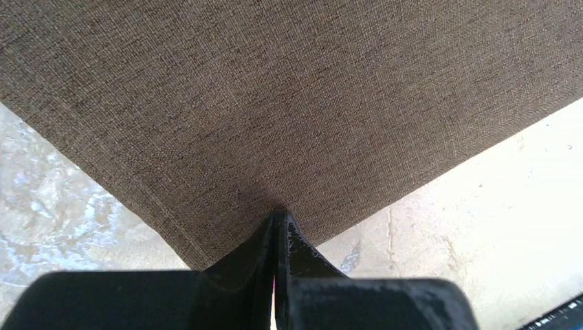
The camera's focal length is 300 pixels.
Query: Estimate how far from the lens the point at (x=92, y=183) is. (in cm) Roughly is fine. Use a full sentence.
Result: The z-distance from the camera to the point at (x=92, y=183) is 12 cm.
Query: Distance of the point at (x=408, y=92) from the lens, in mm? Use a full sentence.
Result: The point at (x=408, y=92) sits 136 mm from the camera.
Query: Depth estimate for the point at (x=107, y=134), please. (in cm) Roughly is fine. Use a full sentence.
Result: From the lens, the point at (x=107, y=134) is about 12 cm away.
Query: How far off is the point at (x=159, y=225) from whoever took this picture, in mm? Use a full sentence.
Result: The distance from the camera to the point at (x=159, y=225) is 136 mm.
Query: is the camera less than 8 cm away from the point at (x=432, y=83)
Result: no
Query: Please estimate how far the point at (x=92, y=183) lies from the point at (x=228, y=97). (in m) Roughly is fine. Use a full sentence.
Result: The direct distance between the point at (x=92, y=183) and the point at (x=228, y=97) works out to 0.07 m.
